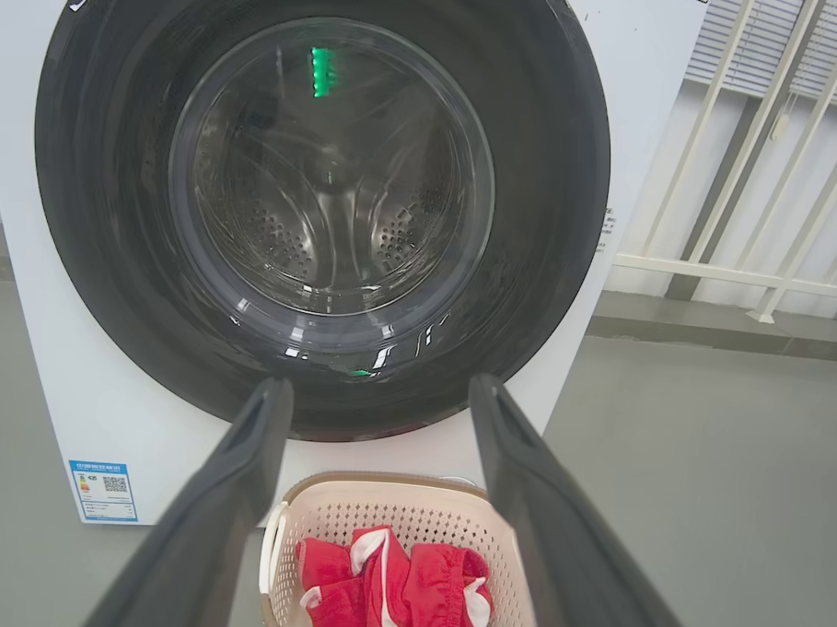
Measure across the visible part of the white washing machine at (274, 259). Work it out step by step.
Physical size ≈ 62.4 cm
Edges: (12, 259), (610, 259)
Apparent size = 610 - 12 = 598 px
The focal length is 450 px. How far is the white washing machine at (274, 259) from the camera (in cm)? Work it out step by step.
Distance = focal length · physical size / apparent size = 450 · 62.4 / 598 = 47.0 cm
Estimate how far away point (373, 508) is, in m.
0.621
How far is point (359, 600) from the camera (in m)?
0.517
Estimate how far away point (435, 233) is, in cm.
48.8
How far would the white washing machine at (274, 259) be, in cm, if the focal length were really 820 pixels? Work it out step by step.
Distance = focal length · physical size / apparent size = 820 · 62.4 / 598 = 85.6 cm
